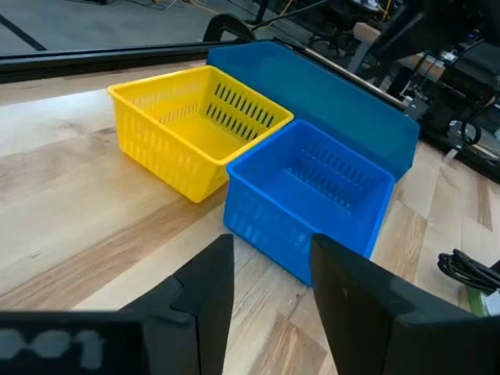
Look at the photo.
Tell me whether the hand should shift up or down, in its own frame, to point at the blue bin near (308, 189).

Down.

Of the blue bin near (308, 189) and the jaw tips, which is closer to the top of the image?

The blue bin near (308, 189).

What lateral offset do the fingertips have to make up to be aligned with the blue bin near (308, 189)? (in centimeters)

Right by 5.6 cm.

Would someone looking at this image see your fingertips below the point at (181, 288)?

No.

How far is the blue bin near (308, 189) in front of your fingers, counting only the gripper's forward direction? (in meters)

About 0.239 m.

